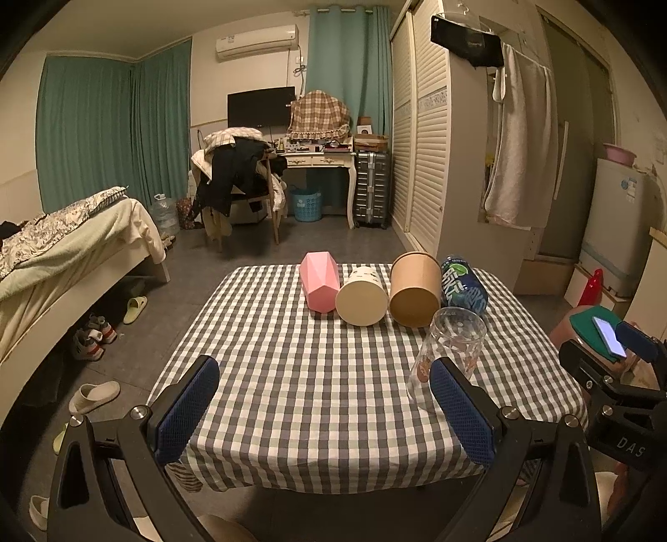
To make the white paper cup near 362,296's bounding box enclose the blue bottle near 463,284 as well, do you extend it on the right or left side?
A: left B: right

B

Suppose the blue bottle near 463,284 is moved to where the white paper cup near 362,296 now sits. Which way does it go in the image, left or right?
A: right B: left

B

